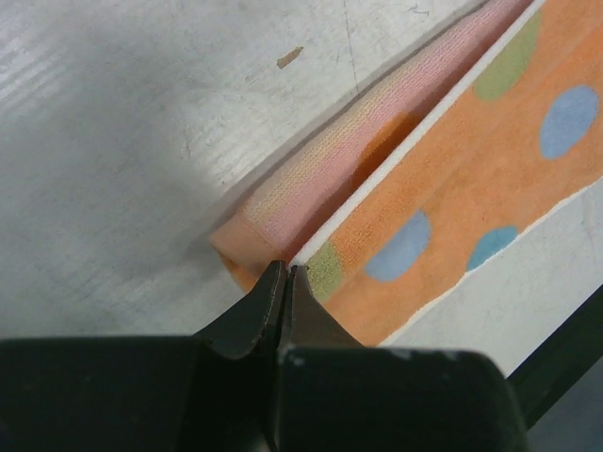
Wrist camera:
more distant of point (90,63) / the towel at (452,188) = towel at (452,188)
point (336,193) distance from viewpoint (cm) = 17.0
distance camera to point (519,390) (cm) = 36.3
point (515,80) observed depth (cm) = 18.6
depth at point (330,179) (cm) = 16.6
distance from camera to point (442,339) (cm) = 26.7
point (563,259) observed depth (cm) = 29.9
estimated 3D distance, the towel at (452,188) to point (519,390) (cm) = 27.9
